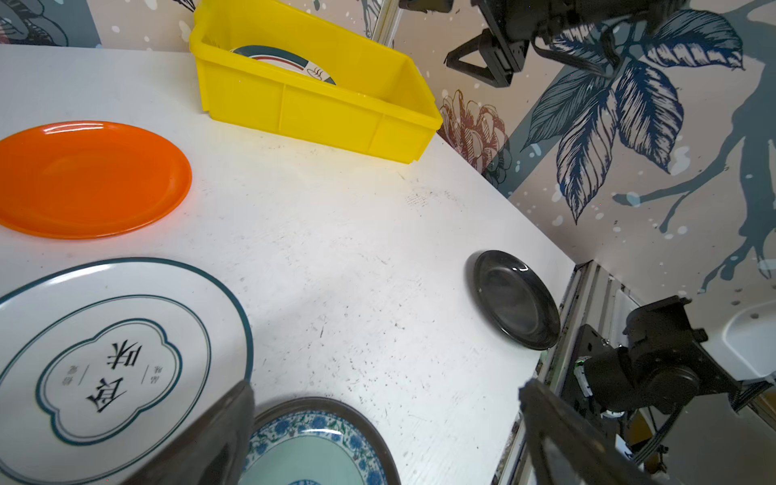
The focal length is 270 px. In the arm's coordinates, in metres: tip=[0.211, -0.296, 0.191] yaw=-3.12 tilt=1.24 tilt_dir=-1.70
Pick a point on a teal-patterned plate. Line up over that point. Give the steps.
Teal-patterned plate: pixel (318, 445)
Spot straight below the gripper: (298, 454)
Offset right in the image ≈ 0.015 m
Offset up in the image ≈ 0.007 m
Image right, in the arm's axes = (cos(yaw), sin(yaw)) = (cos(-3.12), sin(-3.12)) = (-1.000, -0.022)
Image up, in the arm's axes = (-sin(yaw), cos(yaw)) = (0.022, -1.000)
Move = offset right × image right + offset up × image up = 0.015 × (-1.000, -0.022) + 0.007 × (0.022, -1.000) = (-0.015, -0.007) m
Goal = tip + move = (0.211, -0.296) + (-0.015, -0.007) = (0.196, -0.303) m
Distance to move = √((-0.015)² + (-0.007)²) = 0.017 m
Lined up already (within 0.02 m)? 0.017 < 0.02, so yes
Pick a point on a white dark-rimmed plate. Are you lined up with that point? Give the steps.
White dark-rimmed plate: pixel (104, 356)
Spot straight below the gripper: (298, 454)
Offset right in the image ≈ -0.154 m
Offset up in the image ≈ 0.049 m
Image right, in the arm's axes = (cos(yaw), sin(yaw)) = (cos(-3.12), sin(-3.12)) = (-1.000, -0.022)
Image up, in the arm's axes = (-sin(yaw), cos(yaw)) = (0.022, -1.000)
Move = offset right × image right + offset up × image up = -0.154 × (-1.000, -0.022) + 0.049 × (0.022, -1.000) = (0.155, -0.046) m
Goal = tip + move = (0.211, -0.296) + (0.155, -0.046) = (0.366, -0.342) m
Distance to move = √(0.155² + (-0.046)²) = 0.162 m
Lined up (within 0.02 m)? 0.162 ≥ 0.02, so no
